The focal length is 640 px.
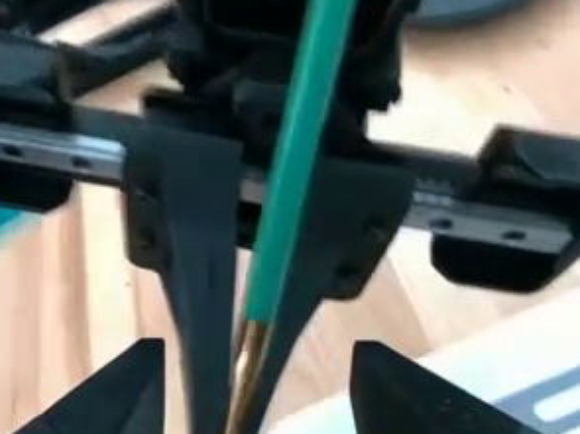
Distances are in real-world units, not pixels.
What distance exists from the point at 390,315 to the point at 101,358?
0.217 metres

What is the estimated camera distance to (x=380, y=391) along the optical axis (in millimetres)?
93

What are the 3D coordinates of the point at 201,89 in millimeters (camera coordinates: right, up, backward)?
(-23, 33, -165)

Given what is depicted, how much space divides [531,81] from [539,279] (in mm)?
356

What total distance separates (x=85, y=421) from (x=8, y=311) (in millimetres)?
517

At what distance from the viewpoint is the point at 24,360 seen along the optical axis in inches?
19.22

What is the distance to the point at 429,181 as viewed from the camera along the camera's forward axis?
16.9 cm

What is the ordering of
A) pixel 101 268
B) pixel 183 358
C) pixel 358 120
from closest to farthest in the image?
1. pixel 183 358
2. pixel 358 120
3. pixel 101 268

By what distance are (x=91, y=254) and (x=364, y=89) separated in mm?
426

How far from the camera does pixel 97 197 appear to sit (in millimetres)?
589

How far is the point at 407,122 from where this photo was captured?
0.523 metres

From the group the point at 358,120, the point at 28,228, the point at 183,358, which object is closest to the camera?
the point at 183,358

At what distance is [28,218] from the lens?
60.4cm

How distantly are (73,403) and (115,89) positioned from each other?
2.164 ft

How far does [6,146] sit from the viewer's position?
162 mm

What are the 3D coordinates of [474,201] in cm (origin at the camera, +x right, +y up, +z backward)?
(4.7, 0.4, -17.2)

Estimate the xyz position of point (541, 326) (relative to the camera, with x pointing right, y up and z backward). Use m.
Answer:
(0.137, -0.062, -0.371)

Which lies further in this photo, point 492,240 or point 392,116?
point 392,116

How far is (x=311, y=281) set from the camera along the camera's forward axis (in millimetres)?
148

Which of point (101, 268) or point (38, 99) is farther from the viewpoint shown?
point (101, 268)

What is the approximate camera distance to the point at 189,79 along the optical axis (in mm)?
165

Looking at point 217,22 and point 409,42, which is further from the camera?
point 409,42
